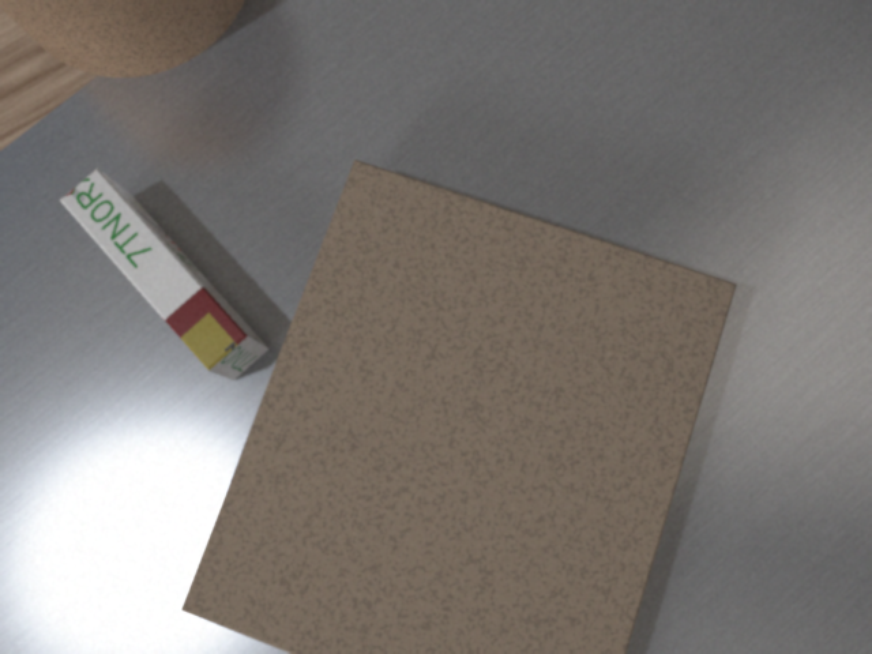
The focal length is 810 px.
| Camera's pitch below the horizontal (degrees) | 80 degrees |
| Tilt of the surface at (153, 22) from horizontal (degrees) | 89 degrees |
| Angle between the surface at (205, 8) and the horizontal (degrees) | 89 degrees |
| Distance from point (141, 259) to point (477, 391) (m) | 0.112 meters |
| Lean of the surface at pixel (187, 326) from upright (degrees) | 90 degrees |
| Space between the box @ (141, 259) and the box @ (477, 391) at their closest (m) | 0.011 meters |
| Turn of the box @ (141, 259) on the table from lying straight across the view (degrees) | 47 degrees |
